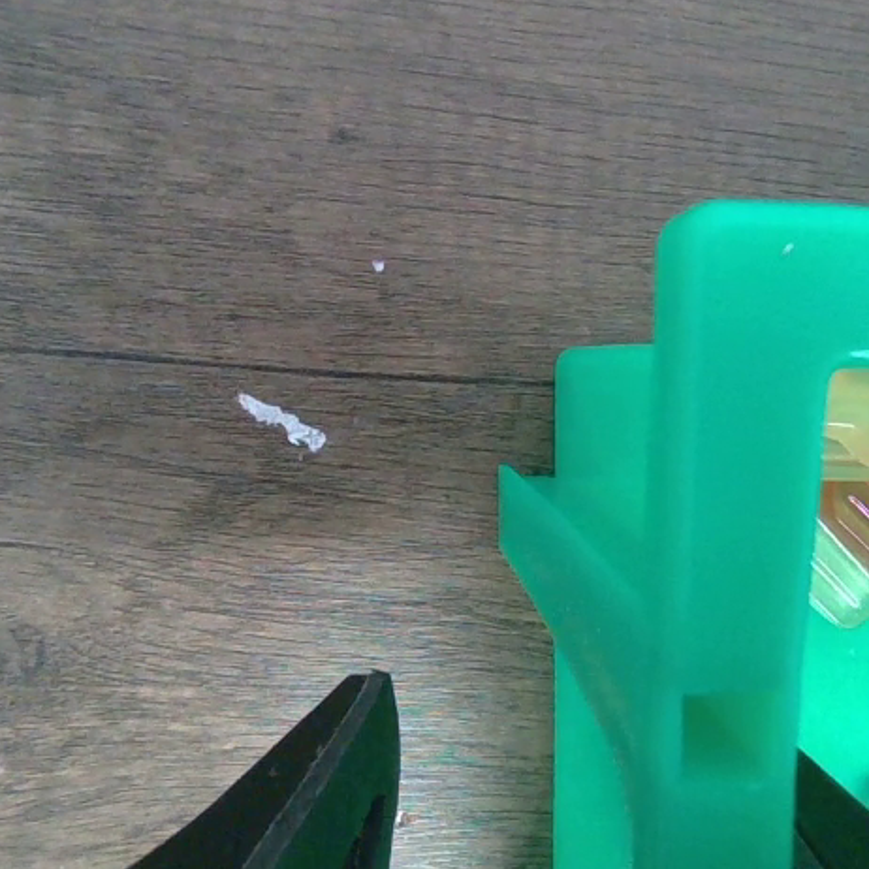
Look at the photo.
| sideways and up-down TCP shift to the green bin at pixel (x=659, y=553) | Right 0.9 centimeters, up 4.3 centimeters |
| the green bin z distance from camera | 5.1 centimeters |
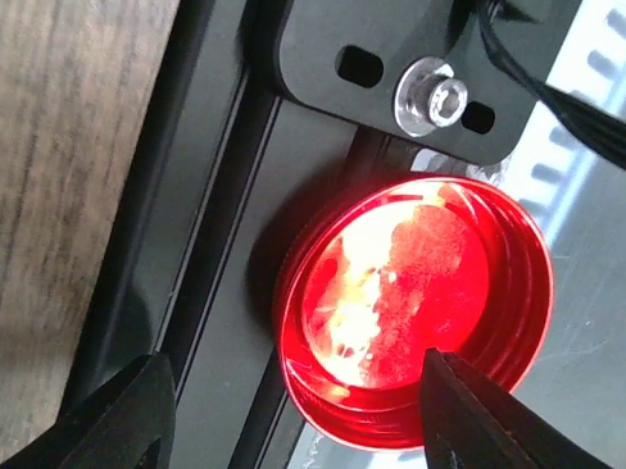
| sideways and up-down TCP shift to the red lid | Right 3.3 centimeters, up 0.7 centimeters |
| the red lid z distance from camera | 12.0 centimeters |
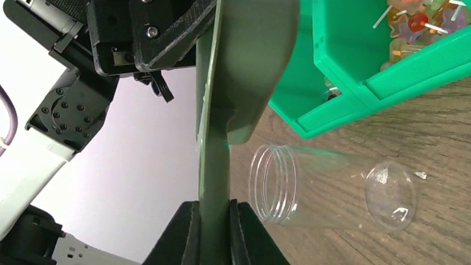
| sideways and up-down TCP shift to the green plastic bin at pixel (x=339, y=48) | Right 10.7 centimeters, up 0.1 centimeters |
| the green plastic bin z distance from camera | 27.0 centimeters |
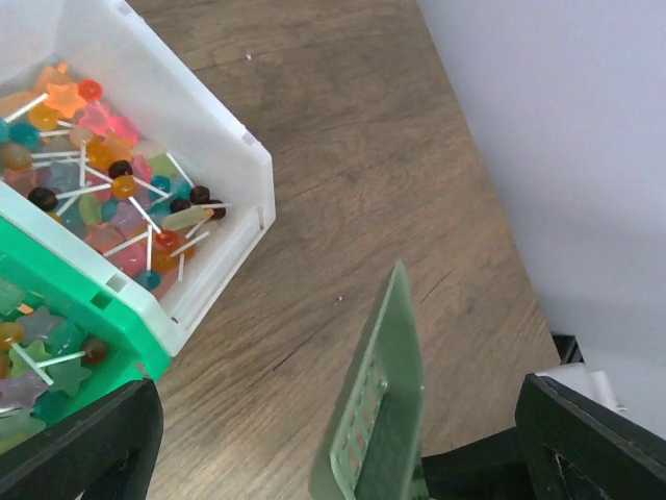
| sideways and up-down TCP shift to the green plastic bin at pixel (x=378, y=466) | Right 1.9 centimeters, down 10.7 centimeters |
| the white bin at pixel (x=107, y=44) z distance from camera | 22.3 centimeters |
